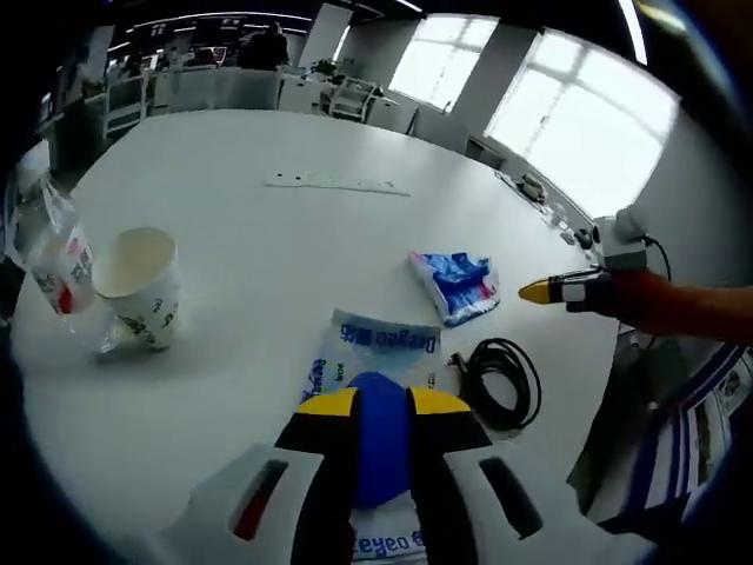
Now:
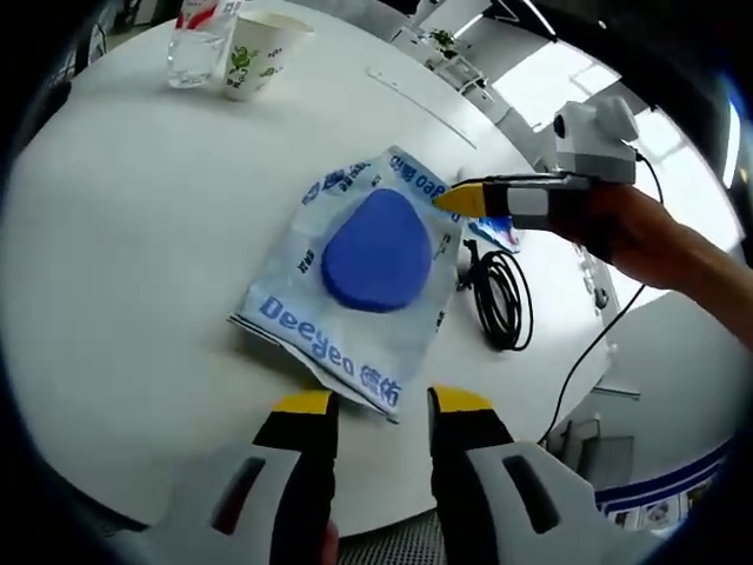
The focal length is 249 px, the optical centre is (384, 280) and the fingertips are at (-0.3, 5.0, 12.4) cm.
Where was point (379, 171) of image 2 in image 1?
[338, 359]
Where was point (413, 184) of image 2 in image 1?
[375, 344]
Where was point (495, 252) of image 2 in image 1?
[486, 341]
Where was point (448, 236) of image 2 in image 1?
[432, 375]
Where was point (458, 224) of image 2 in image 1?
[435, 351]
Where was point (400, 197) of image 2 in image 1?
[376, 376]
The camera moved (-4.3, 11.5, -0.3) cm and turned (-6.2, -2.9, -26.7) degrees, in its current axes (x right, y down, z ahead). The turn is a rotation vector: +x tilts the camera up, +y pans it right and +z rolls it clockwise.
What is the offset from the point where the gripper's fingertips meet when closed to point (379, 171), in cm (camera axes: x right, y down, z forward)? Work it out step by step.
Match in image 1: (338, 359)
Lens distortion: too large to triangulate
Depth by eye ~ 20.1 cm
Right of the camera ~ -0.4 cm
Down from the camera ~ -9.5 cm
From the fingertips = (right, down, depth) - fingertips = (-0.4, -9.5, 20.1) - (-0.3, 5.0, 12.4) = (-0.1, -14.5, 7.7) cm
Would closing now pinch that exact spot? no
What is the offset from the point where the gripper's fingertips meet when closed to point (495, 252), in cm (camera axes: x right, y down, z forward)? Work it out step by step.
Match in image 1: (486, 341)
Lens distortion: too large to triangulate
Depth by eye ~ 25.1 cm
Right of the camera ~ 12.2 cm
Down from the camera ~ -3.1 cm
From the fingertips = (right, down, depth) - fingertips = (12.2, -3.1, 25.1) - (-0.3, 5.0, 12.4) = (12.5, -8.1, 12.7) cm
Would closing now pinch that exact spot? no
